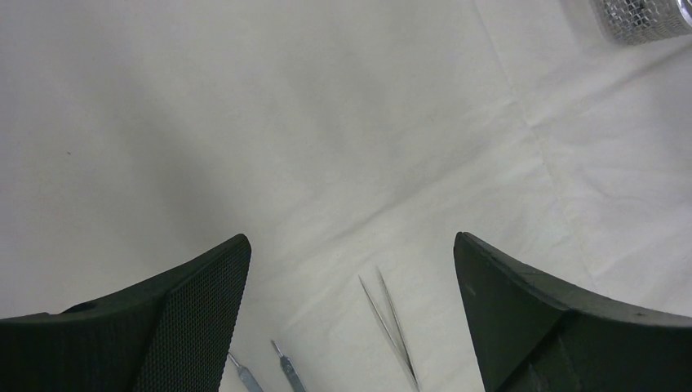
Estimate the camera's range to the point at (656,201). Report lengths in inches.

14.0 in

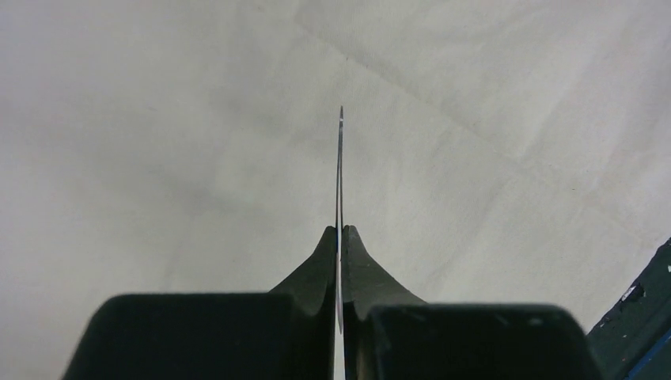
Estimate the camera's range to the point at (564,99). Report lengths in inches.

8.5 in

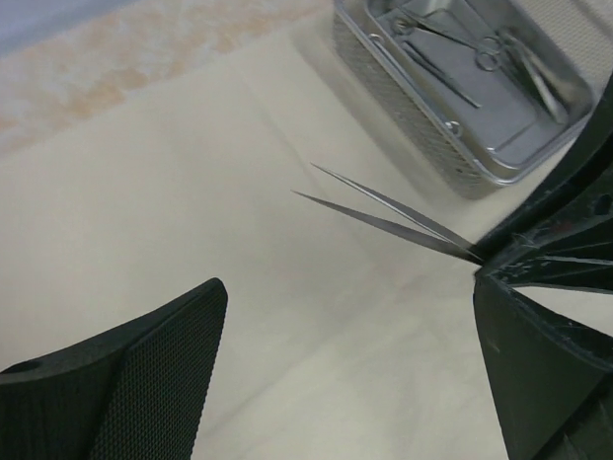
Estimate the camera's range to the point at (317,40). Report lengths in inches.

18.3 in

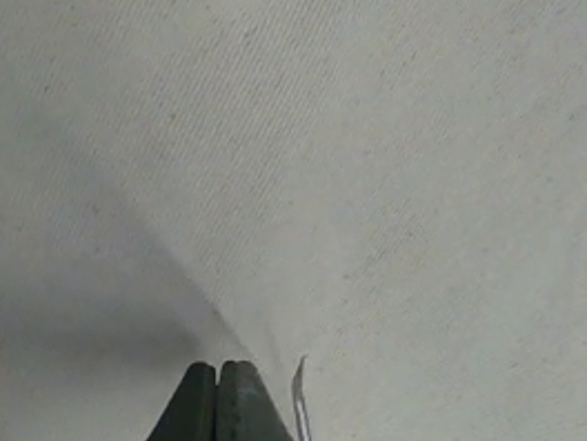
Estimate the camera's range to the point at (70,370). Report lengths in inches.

5.7 in

